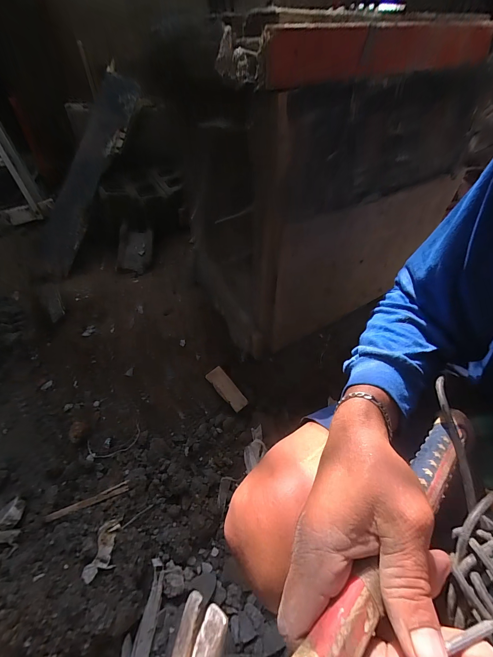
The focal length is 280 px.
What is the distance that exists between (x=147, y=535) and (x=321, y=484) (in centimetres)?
48.9

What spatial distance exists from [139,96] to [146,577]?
1503 millimetres

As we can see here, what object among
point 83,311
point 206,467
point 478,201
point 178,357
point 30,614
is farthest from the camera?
point 83,311

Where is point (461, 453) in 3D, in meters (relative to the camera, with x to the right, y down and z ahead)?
(0.185, 0.108, 0.241)

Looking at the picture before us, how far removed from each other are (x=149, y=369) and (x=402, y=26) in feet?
2.481

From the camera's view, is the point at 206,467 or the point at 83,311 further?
the point at 83,311

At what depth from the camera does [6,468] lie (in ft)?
1.974

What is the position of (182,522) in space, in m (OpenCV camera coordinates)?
(-0.125, 0.380, 0.547)

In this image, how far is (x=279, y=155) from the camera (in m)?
0.384

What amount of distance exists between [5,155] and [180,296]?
43.15 inches

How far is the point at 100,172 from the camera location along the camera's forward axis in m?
1.022

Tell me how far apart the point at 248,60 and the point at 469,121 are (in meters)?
0.544

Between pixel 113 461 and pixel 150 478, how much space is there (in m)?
0.093

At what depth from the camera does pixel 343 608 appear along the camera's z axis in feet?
0.484

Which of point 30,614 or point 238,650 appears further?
point 238,650

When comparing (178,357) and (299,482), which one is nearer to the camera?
(299,482)

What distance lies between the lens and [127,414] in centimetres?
64.3

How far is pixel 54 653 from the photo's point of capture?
15.35 inches

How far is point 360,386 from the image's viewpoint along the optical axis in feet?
0.813

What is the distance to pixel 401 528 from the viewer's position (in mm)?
155

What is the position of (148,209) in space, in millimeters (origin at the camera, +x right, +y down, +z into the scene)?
(-383, -463, 1088)

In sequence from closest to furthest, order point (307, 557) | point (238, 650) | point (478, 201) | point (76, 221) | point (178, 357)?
point (307, 557) → point (478, 201) → point (238, 650) → point (178, 357) → point (76, 221)

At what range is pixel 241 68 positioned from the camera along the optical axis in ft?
1.052
